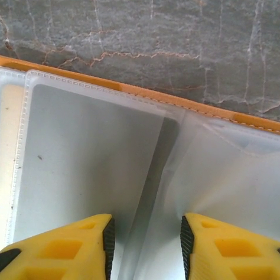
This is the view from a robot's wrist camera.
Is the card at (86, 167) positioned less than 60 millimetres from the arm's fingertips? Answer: Yes
